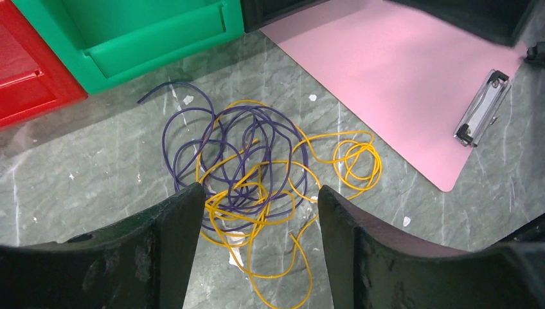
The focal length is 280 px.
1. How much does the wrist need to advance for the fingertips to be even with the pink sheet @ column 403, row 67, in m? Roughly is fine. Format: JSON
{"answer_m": 0.17}
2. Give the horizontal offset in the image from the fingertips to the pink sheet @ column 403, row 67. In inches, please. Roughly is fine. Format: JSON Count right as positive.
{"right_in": 6}
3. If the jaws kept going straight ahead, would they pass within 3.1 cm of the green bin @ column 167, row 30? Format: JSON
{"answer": false}
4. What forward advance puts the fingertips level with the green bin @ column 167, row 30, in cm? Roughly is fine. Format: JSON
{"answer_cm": 10}
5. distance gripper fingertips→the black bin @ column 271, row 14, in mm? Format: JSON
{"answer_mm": 145}
